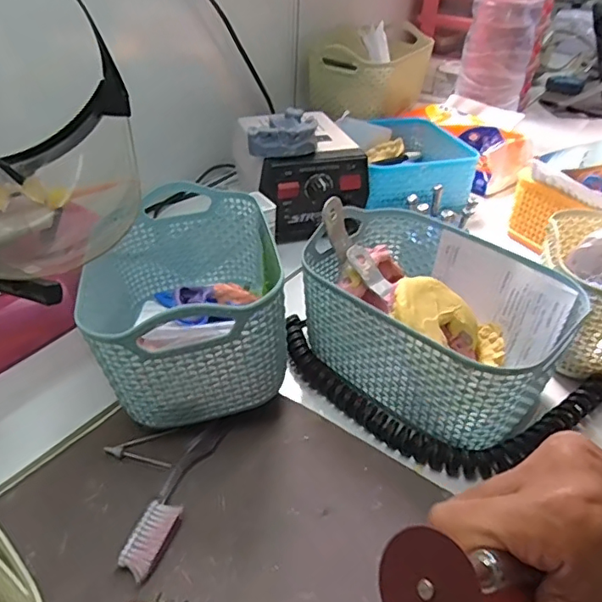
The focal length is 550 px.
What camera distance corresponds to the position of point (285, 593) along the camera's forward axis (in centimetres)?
26.7

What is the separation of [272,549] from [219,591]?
0.109 ft

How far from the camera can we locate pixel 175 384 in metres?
0.306

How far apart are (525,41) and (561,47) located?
0.568 metres

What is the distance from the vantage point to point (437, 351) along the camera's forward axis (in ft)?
0.977

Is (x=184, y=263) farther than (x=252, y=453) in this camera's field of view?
Yes

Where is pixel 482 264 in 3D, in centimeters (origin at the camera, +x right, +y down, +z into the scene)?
(12.8, -2.6, 39.0)

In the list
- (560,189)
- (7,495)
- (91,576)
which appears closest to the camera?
(91,576)

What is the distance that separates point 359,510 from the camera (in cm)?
30.2

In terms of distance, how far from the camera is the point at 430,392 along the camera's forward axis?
1.042 feet

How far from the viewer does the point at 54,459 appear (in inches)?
12.61

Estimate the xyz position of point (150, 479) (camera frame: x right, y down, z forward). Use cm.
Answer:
(-8.5, 10.1, 31.3)

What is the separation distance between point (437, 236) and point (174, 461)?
0.240 m

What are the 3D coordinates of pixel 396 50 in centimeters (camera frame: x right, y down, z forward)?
(12.9, -33.9, 74.6)

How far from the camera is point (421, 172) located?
0.542m

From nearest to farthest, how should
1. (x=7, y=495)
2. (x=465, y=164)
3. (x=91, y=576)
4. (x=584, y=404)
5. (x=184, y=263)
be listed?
(x=91, y=576) → (x=7, y=495) → (x=584, y=404) → (x=184, y=263) → (x=465, y=164)

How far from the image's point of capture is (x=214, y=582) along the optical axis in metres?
0.269

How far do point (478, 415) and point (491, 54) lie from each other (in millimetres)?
533

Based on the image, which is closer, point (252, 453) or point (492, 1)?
point (252, 453)

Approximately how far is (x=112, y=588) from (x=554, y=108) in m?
0.928

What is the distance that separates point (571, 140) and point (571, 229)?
465 mm

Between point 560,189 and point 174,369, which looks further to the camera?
point 560,189

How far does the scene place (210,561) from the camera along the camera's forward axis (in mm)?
277
